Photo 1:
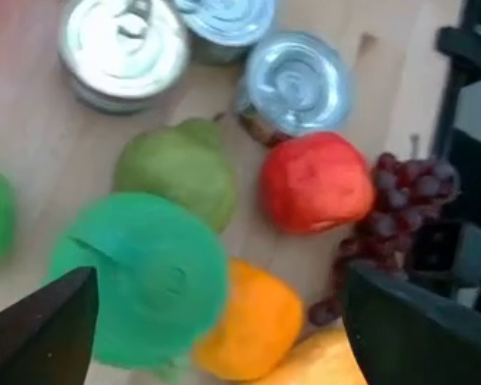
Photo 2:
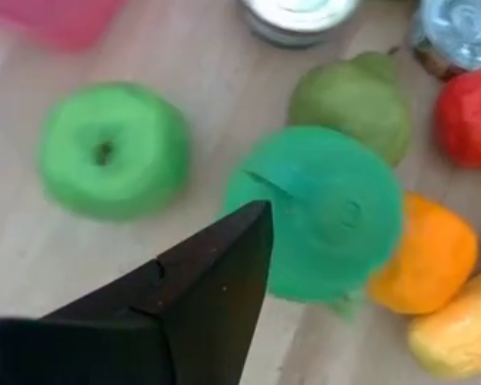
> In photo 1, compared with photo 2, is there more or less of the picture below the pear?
Less.
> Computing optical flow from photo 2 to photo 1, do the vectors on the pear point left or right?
Left.
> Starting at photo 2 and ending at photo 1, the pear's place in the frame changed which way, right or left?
Left.
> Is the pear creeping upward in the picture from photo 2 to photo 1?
No.
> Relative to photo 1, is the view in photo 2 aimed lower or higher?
Lower.
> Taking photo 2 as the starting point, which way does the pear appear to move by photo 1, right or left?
Left.
